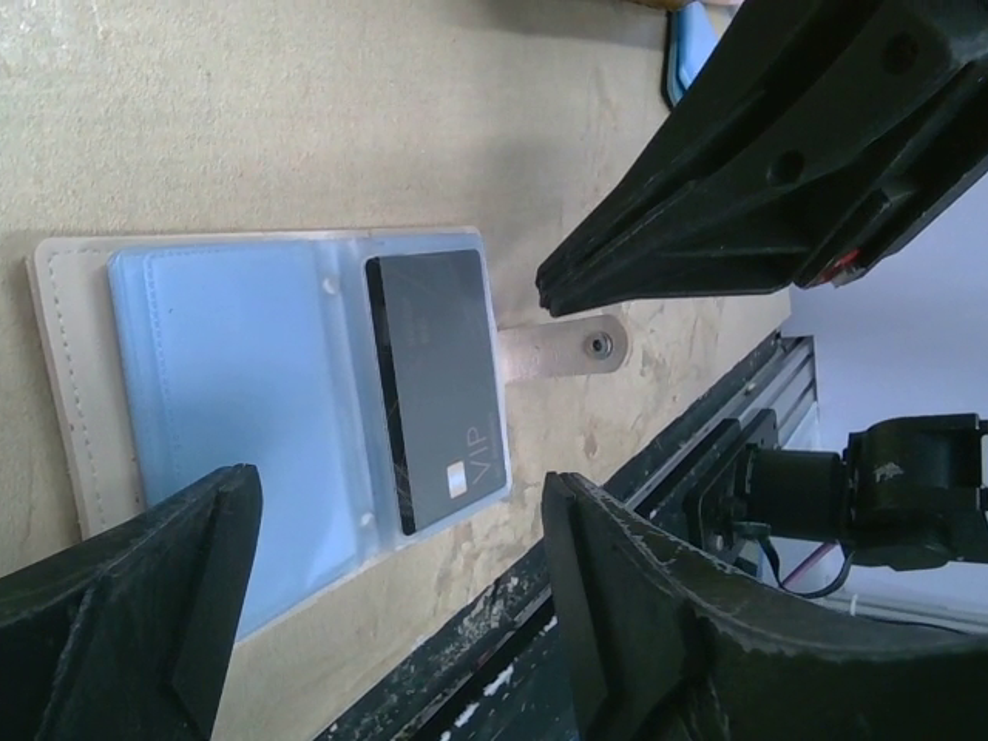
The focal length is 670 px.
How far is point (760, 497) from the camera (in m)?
0.459
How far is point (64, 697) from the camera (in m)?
0.069
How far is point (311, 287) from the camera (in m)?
0.178
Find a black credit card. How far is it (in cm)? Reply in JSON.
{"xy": [426, 286], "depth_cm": 21.4}
